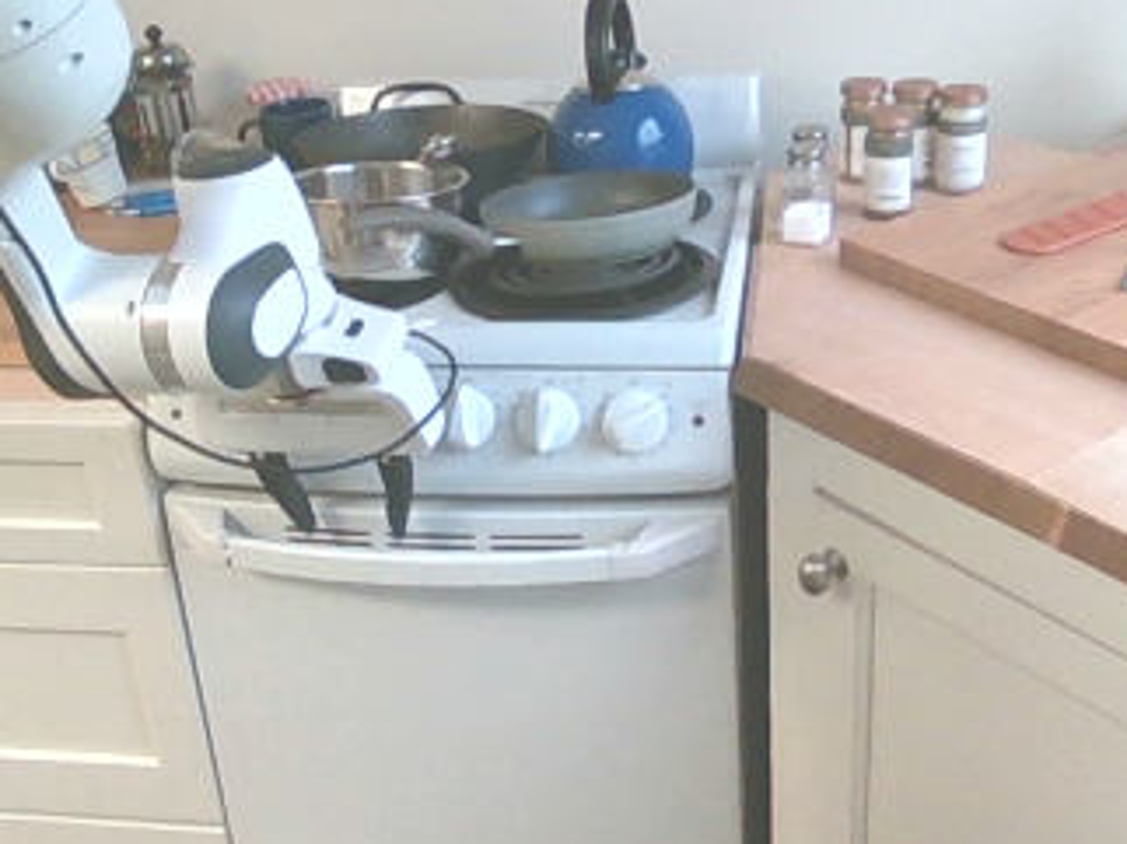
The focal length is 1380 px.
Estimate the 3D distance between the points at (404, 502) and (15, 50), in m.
0.516
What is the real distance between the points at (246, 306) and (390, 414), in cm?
18.5
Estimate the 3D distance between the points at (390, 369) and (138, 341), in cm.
19.4
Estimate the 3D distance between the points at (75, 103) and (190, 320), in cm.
18.2
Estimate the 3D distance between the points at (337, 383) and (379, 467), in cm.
9.8
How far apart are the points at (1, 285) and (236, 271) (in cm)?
14.6
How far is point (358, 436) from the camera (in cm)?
104.0
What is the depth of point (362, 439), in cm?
104.2
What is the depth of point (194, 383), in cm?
88.5
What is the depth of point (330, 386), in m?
1.002
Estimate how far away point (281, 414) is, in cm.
105.1
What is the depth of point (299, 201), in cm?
95.6
